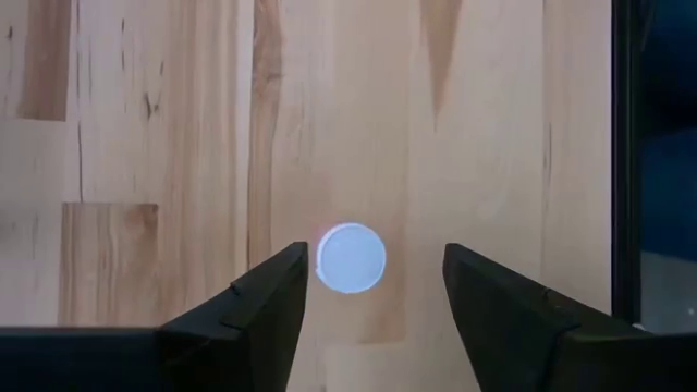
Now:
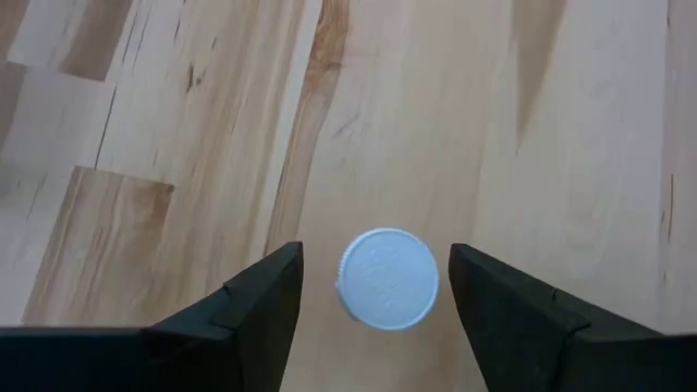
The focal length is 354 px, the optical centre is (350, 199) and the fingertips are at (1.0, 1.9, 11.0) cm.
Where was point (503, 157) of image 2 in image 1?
[424, 139]
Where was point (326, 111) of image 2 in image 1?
[275, 118]
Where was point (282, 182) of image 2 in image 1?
[250, 186]
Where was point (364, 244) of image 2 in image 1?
[332, 239]
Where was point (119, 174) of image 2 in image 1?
[105, 203]
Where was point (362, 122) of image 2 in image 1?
[307, 124]
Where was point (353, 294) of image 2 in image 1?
[329, 276]
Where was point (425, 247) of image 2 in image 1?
[374, 233]
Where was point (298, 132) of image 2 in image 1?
[256, 140]
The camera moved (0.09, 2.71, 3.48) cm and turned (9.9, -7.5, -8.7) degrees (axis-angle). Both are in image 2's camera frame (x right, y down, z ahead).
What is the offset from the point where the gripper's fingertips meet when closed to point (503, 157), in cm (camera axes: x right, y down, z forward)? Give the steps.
Match in image 1: (424, 139)
Lens distortion: small
Corrected for the turn = (424, 139) rotated by (-9.9, 7.5, 8.7) degrees = (477, 215)
Disparity in y = 215 - 157 = 58 px
Pixels from centre = 215 - 199 = 16 px
Depth = (focal length × move down - pixels from centre × move ahead) / disparity = (354 × 2.71 - 16 × 3.48) / 58 = (959.34 - 55.68) / 58 = 903.66 / 58 = 15.6 cm
Right of the camera = (x - centre x) × depth / focal length = (503 - 350) × 15.6 / 354 = 6.7 cm
Down from the camera = (y - centre y) × depth / focal length = (157 - 199) × 15.6 / 354 = -1.9 cm
From the fingertips = (right, down, depth) - fingertips = (6.7, -1.9, 15.6) - (1.0, 1.9, 11.0) = (5.7, -3.8, 4.6) cm
Between the fingers? no
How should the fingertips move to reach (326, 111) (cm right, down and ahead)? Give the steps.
Match in image 1: (275, 118)
Lens distortion: small
Corrected for the turn = (275, 118) rotated by (-9.9, 7.5, 8.7) degrees = (332, 175)
Disparity in y = 175 - 111 = 64 px
Pixels from centre = 175 - 199 = -24 px
Depth = (focal length × move down - pixels from centre × move ahead) / disparity = (354 × 2.71 - (-24) × 3.48) / 64 = (959.34 - (-83.52)) / 64 = 1042.86 / 64 = 16.3 cm
Right of the camera = (x - centre x) × depth / focal length = (326 - 350) × 16.3 / 354 = -1.1 cm
Down from the camera = (y - centre y) × depth / focal length = (111 - 199) × 16.3 / 354 = -4.1 cm
From the fingertips = (right, down, depth) - fingertips = (-1.1, -4.1, 16.3) - (1.0, 1.9, 11.0) = (-2.1, -6.0, 5.3) cm
Between the fingers? no
